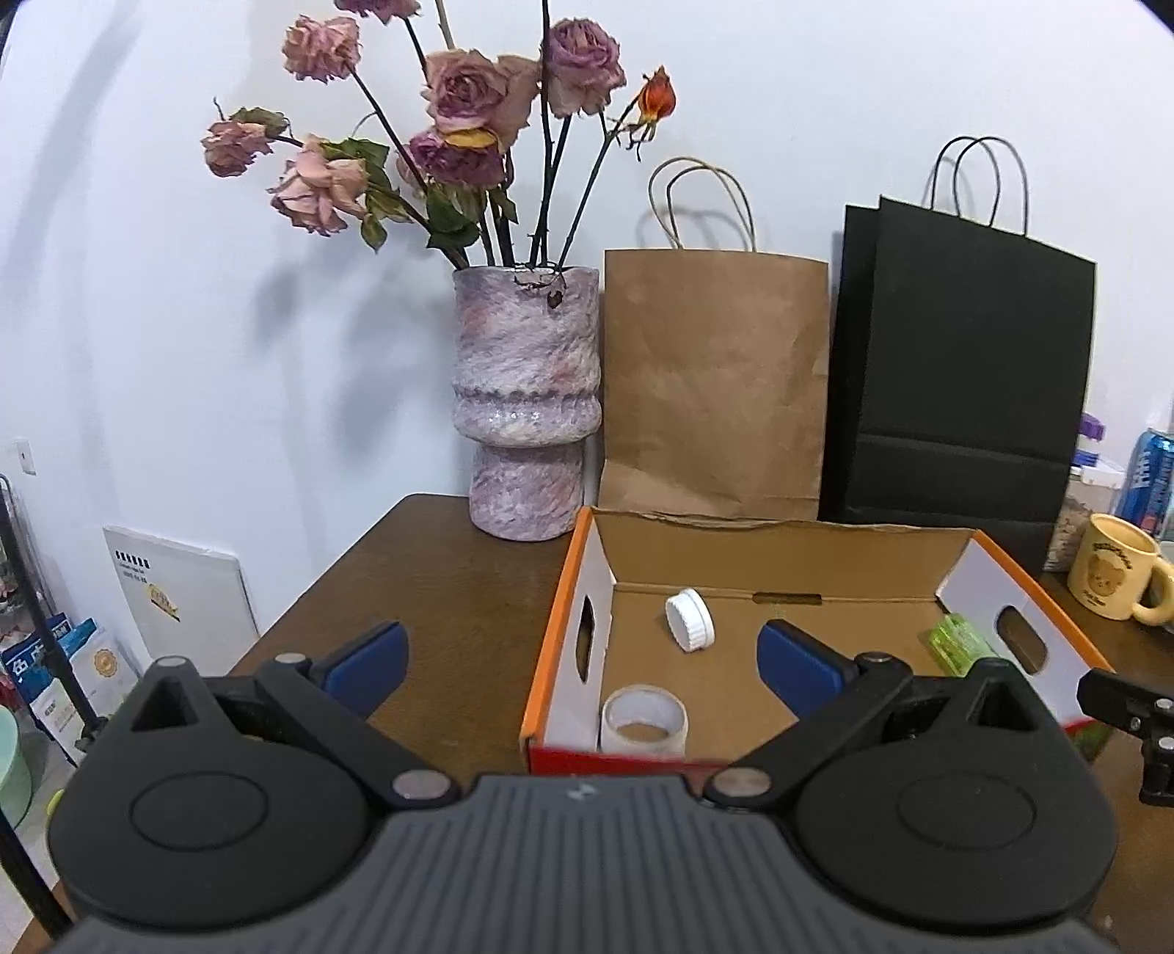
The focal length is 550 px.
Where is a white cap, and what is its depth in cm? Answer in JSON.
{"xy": [690, 621], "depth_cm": 34.2}
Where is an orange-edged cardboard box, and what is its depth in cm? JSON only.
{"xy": [862, 588], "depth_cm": 39.8}
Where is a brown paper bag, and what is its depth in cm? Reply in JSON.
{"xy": [715, 343], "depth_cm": 45.3}
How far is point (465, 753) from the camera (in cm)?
26.5
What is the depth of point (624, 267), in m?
0.46
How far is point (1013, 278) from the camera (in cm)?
33.6
